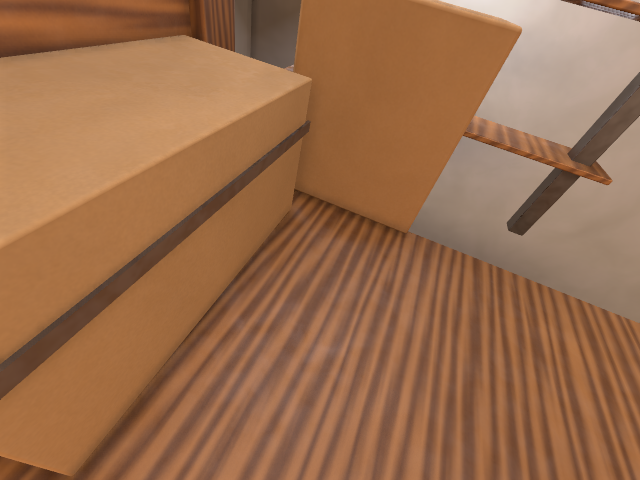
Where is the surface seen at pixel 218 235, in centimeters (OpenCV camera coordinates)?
(-19.9, -0.9, 55.2)

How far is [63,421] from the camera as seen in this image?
0.359 m

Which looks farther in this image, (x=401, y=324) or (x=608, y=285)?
(x=608, y=285)

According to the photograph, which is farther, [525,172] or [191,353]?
[525,172]

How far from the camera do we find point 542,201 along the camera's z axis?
102.8cm

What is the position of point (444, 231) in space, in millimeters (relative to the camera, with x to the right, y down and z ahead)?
(888, -61, 2011)

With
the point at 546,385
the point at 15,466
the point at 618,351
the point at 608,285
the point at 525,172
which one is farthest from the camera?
the point at 608,285

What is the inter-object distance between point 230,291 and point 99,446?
345 mm

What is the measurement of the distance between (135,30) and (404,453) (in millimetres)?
1032

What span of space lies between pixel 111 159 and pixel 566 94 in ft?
6.021

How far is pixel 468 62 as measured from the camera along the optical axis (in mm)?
644

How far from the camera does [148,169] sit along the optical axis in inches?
12.90

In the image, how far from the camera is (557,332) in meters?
0.814

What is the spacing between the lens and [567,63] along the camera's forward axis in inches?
50.10

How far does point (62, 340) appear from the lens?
0.301 meters

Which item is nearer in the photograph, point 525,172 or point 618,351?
point 618,351

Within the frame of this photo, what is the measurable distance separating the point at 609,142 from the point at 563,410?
2.589 ft

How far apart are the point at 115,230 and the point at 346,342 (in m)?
0.518

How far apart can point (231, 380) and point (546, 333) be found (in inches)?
33.70

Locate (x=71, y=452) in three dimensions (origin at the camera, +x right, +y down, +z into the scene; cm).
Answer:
(-34.9, 29.9, 39.7)

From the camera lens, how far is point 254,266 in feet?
2.512

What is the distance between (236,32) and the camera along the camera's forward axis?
155.0cm

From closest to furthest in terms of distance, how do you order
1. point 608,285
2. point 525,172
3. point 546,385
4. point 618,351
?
1. point 546,385
2. point 618,351
3. point 525,172
4. point 608,285
